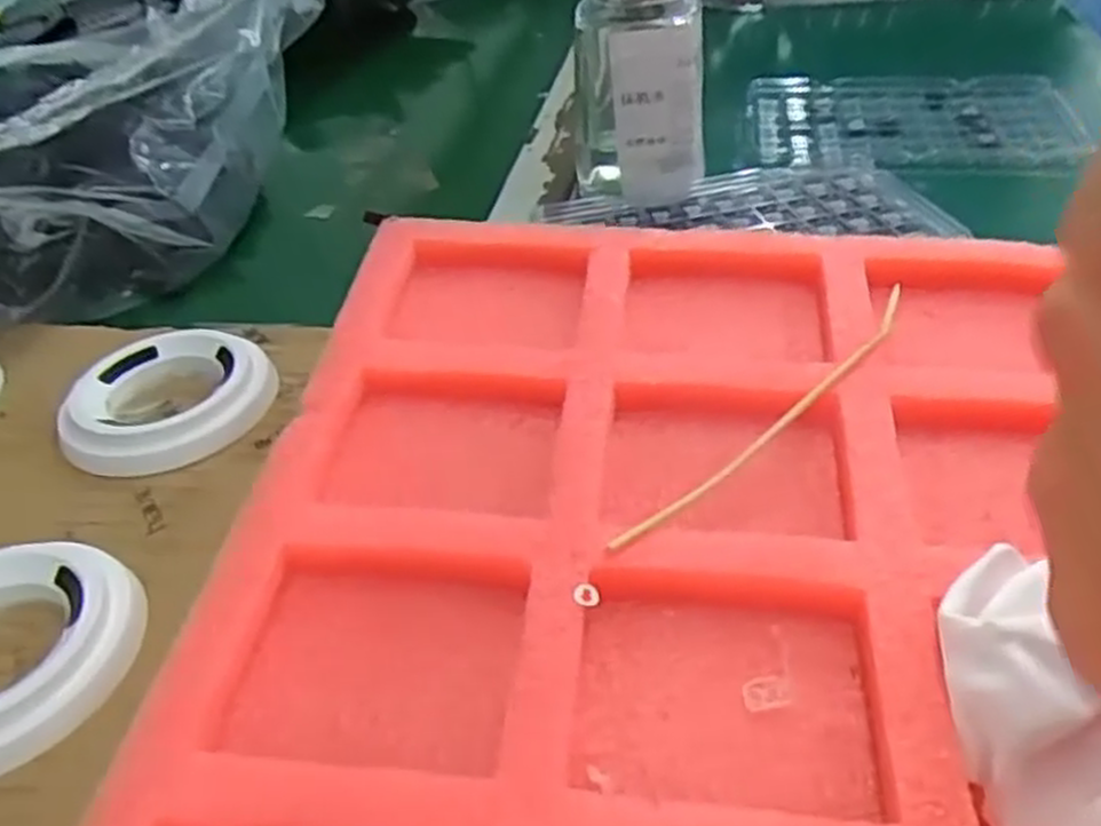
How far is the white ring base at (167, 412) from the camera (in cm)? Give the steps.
Opposite edges: (59, 444), (273, 362)
Actual size ≈ 7.9 cm
Size in the image = √((273 - 59)² + (444 - 362)²) = 229 px
Focal length ≈ 890 px
Depth = focal length · actual size / size in the image = 890 · 7.9 / 229 = 30.7 cm
